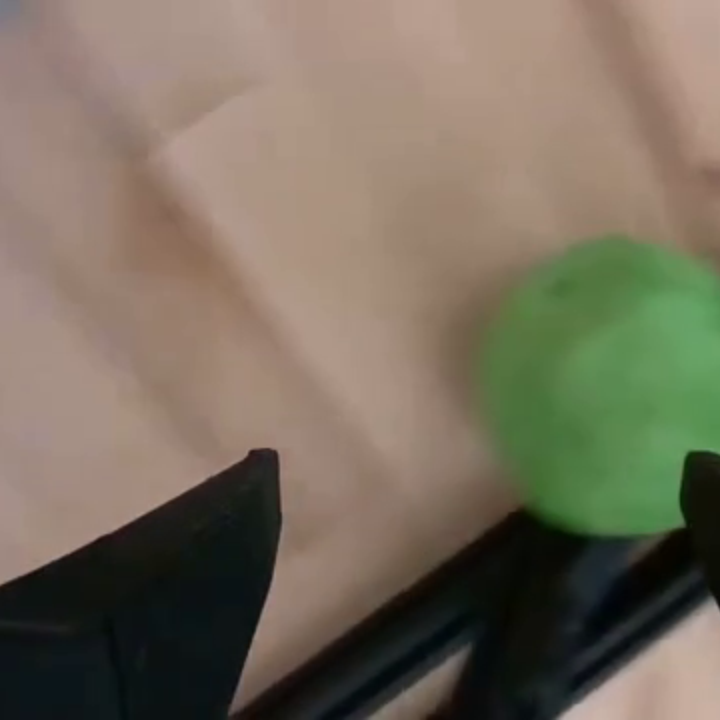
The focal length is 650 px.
lateral move to align with the green fruit (mm)	36 to the right
wrist cam up-down from the tool axis to the green fruit (mm)	2 up
forward distance from fingertips along the gripper's axis to the green fruit (mm)	49
